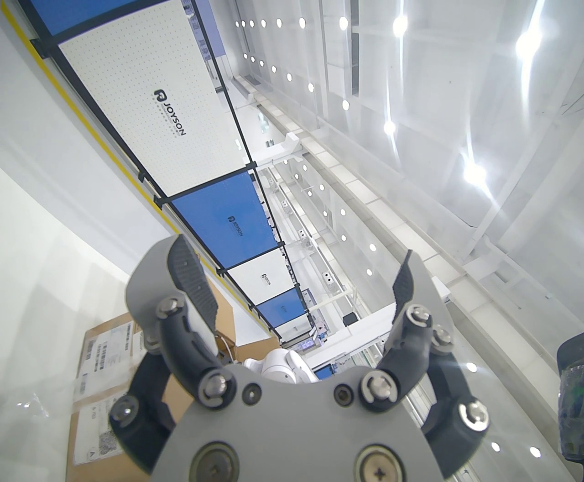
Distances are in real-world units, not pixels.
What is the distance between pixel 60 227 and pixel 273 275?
3613mm

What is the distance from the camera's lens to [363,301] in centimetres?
620.9

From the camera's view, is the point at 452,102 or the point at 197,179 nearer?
the point at 197,179

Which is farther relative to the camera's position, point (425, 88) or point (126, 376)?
point (425, 88)

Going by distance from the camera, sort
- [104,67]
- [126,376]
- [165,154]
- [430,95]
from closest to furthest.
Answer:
[126,376] → [104,67] → [165,154] → [430,95]

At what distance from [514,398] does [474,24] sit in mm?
6982

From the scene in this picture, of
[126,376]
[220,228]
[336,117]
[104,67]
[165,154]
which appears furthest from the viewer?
[336,117]

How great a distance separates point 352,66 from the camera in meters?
5.459

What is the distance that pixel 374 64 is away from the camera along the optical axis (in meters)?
4.883

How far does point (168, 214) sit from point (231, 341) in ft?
7.879

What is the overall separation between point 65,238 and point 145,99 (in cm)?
198.5

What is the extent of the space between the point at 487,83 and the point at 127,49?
15.936ft

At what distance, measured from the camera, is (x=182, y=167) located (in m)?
2.236

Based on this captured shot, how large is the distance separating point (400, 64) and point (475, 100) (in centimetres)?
179.2

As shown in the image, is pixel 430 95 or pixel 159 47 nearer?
pixel 159 47

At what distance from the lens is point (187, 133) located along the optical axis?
6.688ft

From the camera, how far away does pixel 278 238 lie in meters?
3.381

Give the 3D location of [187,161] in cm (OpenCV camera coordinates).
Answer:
(-113.6, -82.3, 221.3)

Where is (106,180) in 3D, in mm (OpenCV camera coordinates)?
(-1504, -479, 1641)

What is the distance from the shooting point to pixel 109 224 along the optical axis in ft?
4.874

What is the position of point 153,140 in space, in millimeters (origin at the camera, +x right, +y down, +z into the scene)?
(-1349, -948, 1978)

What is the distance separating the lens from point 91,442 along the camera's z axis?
0.256m

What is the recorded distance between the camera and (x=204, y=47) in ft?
5.515
